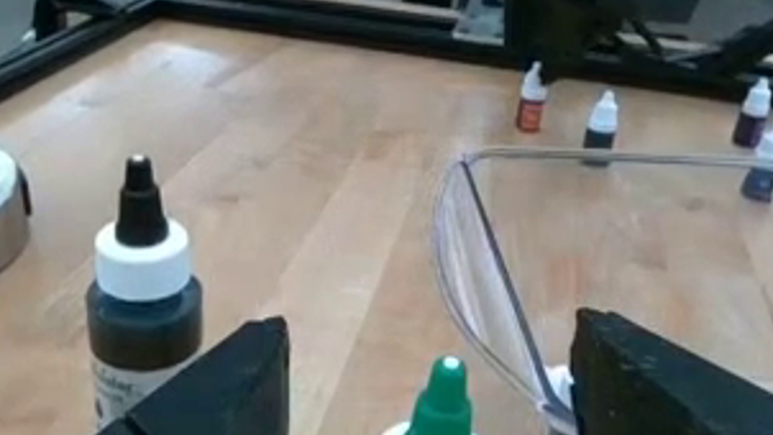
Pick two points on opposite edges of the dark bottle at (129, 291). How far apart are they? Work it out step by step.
Physical size ≈ 3.3 cm
Opposite edges: (88, 291), (200, 291)
Apparent size = 200 - 88 = 112 px
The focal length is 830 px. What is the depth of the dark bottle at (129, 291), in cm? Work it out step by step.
Distance from the camera = focal length × physical size / apparent size = 830 × 3.3 / 112 = 24.5 cm
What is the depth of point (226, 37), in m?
0.74
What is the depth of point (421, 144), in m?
0.56
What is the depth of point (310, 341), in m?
0.36
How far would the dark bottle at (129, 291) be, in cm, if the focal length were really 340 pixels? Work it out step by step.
Distance from the camera = focal length × physical size / apparent size = 340 × 3.3 / 112 = 10.0 cm
